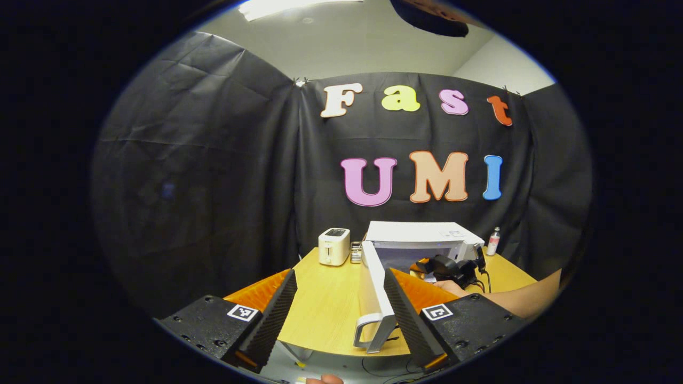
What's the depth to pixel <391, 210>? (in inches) The camera is 34.9 inches from pixel <391, 210>.
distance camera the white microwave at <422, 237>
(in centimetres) 49.2 centimetres or so.
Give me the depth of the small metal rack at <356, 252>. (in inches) About 30.6 inches from the camera.
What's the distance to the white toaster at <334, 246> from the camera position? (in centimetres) That's 71.5 centimetres.
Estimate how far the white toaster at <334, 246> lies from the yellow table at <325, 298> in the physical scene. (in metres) It comes to 0.278 metres.
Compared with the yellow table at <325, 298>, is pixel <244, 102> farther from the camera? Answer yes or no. yes
